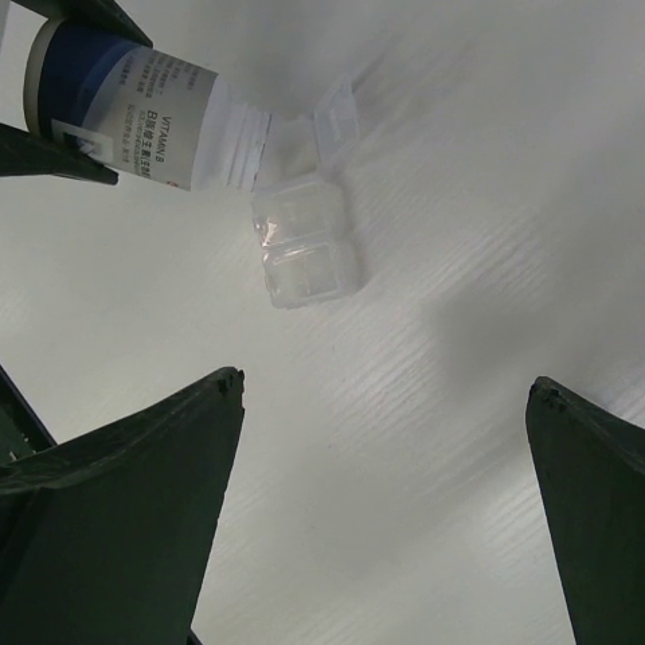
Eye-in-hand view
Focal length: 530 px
1. how far do I still have to push forward to be even with the bottle seen at (136, 94)
(A) 0.107m
(B) 0.052m
(A) 0.107m
2. How far the fingers are from the box seen at (307, 247)?
(A) 0.095m
(B) 0.133m
(B) 0.133m
3. Tell me which way, left or right, the TCP should go for the bottle seen at (136, 94).
(A) left
(B) right
(A) left
